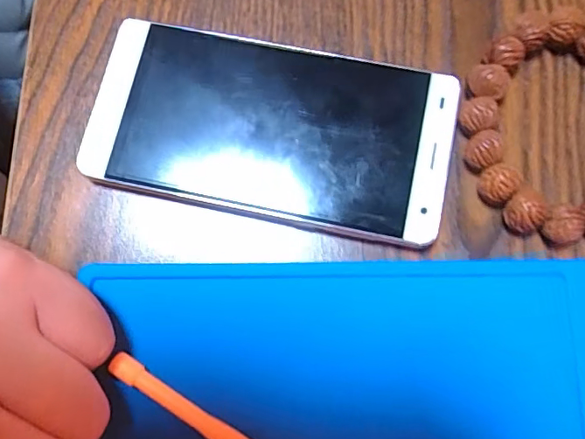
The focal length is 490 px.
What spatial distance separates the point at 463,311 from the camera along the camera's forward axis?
0.188m

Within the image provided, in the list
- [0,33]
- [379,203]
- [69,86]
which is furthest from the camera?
[0,33]

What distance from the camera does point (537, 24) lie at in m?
0.197

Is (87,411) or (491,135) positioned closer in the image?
(87,411)

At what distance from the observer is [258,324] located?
19.1 centimetres

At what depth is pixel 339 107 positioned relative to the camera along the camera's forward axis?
19.5cm

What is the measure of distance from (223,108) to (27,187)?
0.087 metres

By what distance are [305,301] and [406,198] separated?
0.055 metres

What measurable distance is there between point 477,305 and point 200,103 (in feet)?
0.442

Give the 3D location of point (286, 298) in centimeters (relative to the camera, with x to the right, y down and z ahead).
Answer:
(-0.2, 3.1, 19.1)

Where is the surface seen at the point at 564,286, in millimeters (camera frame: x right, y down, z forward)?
(103, 25, 186)

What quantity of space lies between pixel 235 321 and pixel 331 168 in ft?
0.230

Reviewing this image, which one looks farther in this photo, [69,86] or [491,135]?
[69,86]

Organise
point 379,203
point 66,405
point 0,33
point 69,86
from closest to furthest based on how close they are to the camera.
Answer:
point 66,405
point 379,203
point 69,86
point 0,33

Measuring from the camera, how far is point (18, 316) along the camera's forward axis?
0.497ft

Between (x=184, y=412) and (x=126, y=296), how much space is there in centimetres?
4.9

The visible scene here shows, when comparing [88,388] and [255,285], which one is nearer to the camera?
[88,388]

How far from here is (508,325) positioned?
0.614 ft

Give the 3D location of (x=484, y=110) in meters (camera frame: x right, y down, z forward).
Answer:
(0.074, -0.042, 0.190)

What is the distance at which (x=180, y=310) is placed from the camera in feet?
0.626

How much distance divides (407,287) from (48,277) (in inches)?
5.03

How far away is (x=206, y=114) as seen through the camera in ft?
0.647

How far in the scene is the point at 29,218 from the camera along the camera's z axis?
199 mm
